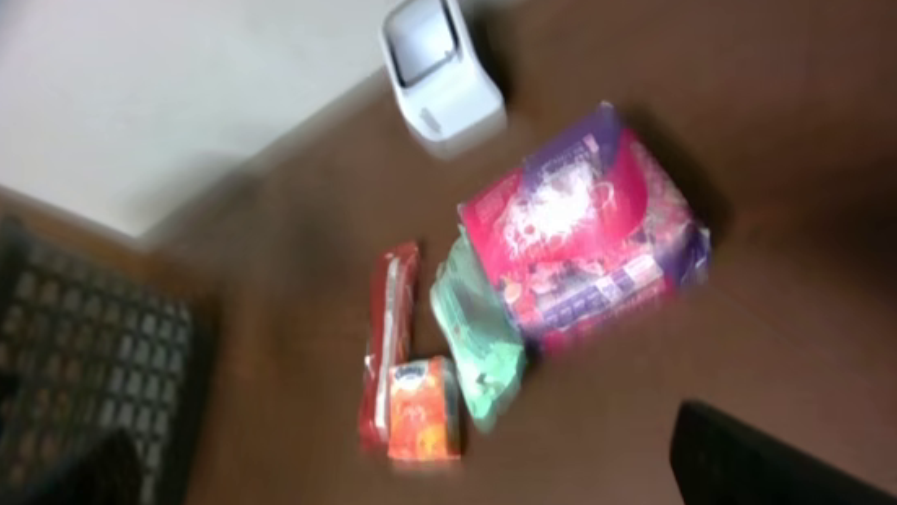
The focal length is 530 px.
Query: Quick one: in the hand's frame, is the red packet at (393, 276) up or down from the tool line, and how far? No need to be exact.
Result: Down by 14 cm.
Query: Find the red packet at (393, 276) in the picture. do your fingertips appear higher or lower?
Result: Lower.
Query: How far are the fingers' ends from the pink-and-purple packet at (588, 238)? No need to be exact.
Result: 26 cm.
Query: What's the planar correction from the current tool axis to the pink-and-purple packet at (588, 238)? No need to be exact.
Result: Right by 12 cm and down by 5 cm.
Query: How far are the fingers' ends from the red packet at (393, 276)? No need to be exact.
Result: 38 cm.
